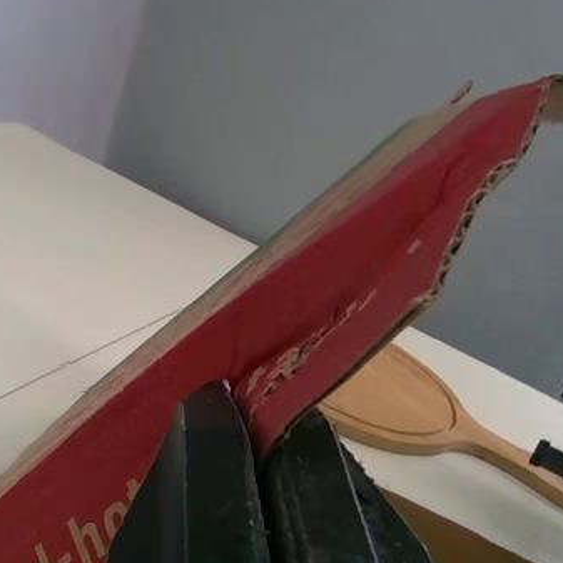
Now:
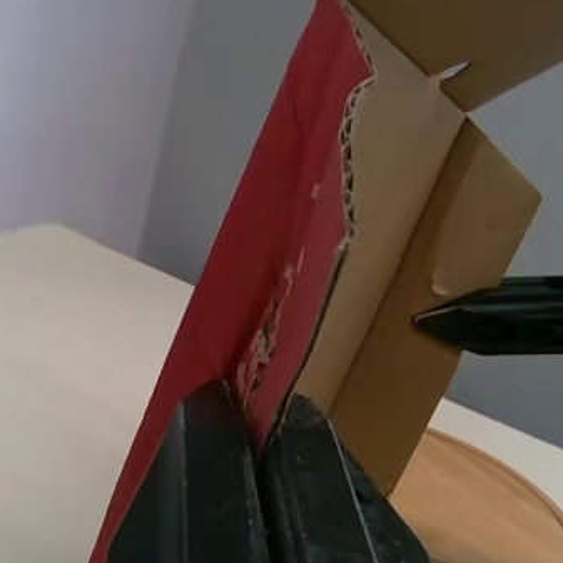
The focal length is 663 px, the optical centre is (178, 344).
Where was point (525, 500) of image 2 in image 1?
[423, 379]
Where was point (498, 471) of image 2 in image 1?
[404, 357]
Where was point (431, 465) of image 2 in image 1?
hidden
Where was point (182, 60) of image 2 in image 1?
out of view
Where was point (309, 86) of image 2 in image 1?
on the gripper
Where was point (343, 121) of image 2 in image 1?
on the gripper
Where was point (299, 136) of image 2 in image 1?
on the gripper
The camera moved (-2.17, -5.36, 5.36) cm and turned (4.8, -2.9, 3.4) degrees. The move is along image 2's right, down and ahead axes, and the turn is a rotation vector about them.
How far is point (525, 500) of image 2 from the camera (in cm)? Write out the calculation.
In image 1: (423, 379)
Lens distortion: small
Without the rotation = (423, 379) rotated by (-4.8, 2.9, -3.4) degrees = (467, 420)
Shift in y = 420 − 500 = -80 px
Pixels from centre = 420 − 344 = 76 px
Depth = (focal length × move down − pixels from centre × move ahead) ÷ shift = (663 × (-5.36) − 76 × 5.36) ÷ (-80) = (-3553.68 − 407.36) ÷ (-80) = -3961.04 ÷ (-80) = 49.5 cm
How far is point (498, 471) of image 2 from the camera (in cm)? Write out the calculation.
In image 1: (404, 357)
Lens distortion: small
Without the rotation = (404, 357) rotated by (-4.8, 2.9, -3.4) degrees = (445, 399)
Shift in y = 399 − 471 = -72 px
Pixels from centre = 399 − 344 = 55 px
Depth = (focal length × move down − pixels from centre × move ahead) ÷ shift = (663 × (-5.36) − 55 × 5.36) ÷ (-72) = (-3553.68 − 294.8) ÷ (-72) = -3848.48 ÷ (-72) = 53.5 cm
